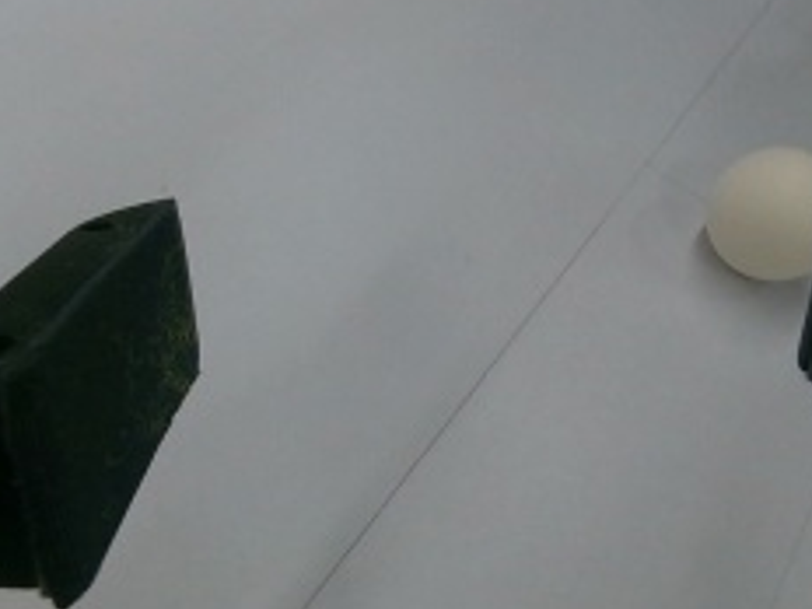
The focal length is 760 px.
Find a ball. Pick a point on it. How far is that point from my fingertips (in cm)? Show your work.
Where the fingertips would meet: at (484, 275), depth ≈ 10.8 cm
Ball: at (768, 211), depth ≈ 21.4 cm
Ahead = object depth − fingertip depth = 21.4 − 10.8 = 10.6 cm
Right of the fingertips ≈ 8.5 cm
Down from the fingertips ≈ -2.3 cm
Straight-line distance = √(ahead² + right² + down²) = √(10.6² + 8.5² + (-2.3)²) = 13.8 cm
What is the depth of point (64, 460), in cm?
7.2
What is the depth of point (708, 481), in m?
0.202
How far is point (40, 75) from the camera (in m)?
0.232
